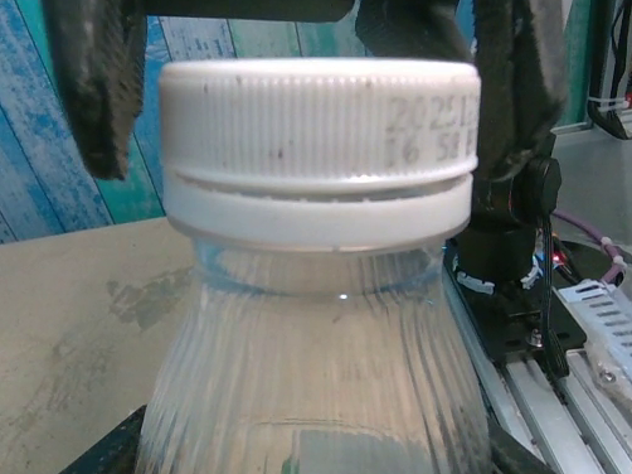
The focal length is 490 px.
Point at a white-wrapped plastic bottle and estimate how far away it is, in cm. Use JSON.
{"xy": [315, 427], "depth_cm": 6.1}
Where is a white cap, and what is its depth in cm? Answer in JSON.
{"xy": [292, 154], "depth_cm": 4.9}
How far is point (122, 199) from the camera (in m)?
0.724
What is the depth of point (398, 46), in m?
0.116
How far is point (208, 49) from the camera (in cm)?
61.1
